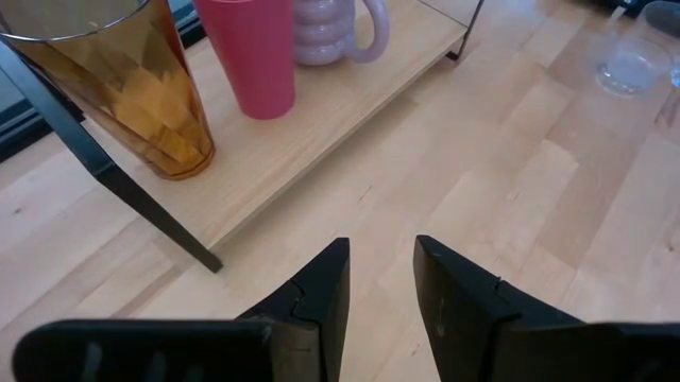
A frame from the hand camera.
Query: Which is nearer the gripper, the amber tumbler or the light purple mug?
A) the amber tumbler B) the light purple mug
Result: A) the amber tumbler
Query: Should the TCP slide left or right to align with the red cup?
A) right B) left
Result: B) left
Query: In gripper-forward terms, how far away is the red cup from the tips?
A) 108 mm B) 172 mm
Result: B) 172 mm
Query: Gripper-frame vertical error to the red cup?
A) 86 mm up B) 86 mm down
Result: A) 86 mm up
